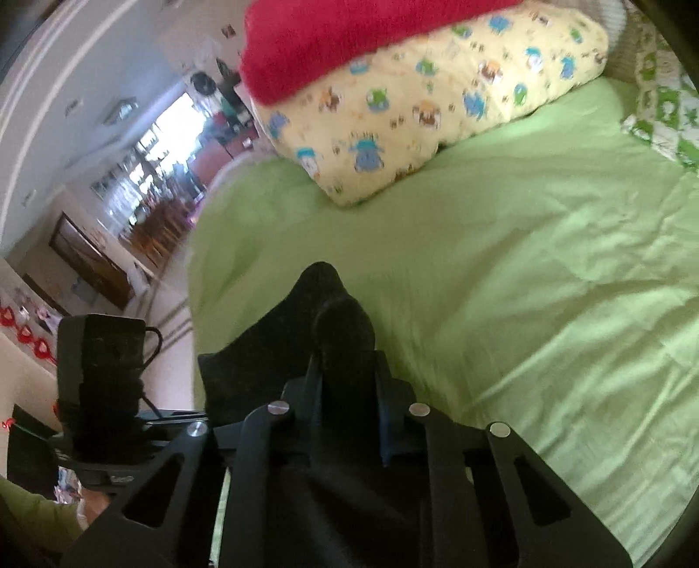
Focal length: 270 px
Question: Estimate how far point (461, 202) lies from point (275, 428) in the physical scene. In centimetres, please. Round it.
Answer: It comes to 21 centimetres.

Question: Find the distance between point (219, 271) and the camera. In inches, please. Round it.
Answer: 12 inches, roughly.

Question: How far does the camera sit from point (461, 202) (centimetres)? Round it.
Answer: Depth: 21 centimetres.

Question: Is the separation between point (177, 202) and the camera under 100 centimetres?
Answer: nope

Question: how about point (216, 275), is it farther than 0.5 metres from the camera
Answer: nope

